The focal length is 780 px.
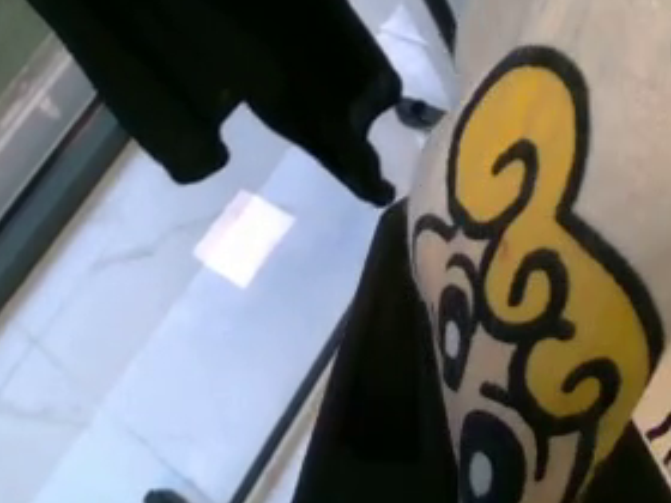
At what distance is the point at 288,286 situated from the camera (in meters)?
1.295

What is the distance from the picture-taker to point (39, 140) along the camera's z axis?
1.526 meters

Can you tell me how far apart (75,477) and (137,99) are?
986 millimetres

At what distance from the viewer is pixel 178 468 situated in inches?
49.66

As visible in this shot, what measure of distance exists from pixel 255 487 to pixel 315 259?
0.369 meters

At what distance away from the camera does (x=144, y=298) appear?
4.604 ft

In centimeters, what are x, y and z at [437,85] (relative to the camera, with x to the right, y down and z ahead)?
(17.4, -28.4, 132.0)

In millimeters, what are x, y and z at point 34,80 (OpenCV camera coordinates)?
(-554, -317, 1459)

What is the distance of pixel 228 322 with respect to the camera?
4.321 ft

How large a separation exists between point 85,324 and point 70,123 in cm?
40.8

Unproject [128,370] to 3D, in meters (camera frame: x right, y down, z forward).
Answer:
(-0.356, 0.205, 1.364)

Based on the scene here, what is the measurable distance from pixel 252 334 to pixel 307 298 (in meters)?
0.110

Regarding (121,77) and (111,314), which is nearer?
(121,77)

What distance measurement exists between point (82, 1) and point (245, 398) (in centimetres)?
87.0

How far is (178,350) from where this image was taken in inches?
52.64

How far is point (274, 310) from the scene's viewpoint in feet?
4.229

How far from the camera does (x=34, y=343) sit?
1.468 m

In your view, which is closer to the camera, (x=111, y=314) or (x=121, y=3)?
(x=121, y=3)

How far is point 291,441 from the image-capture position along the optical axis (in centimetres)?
119.6

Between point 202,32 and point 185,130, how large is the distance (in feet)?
0.230
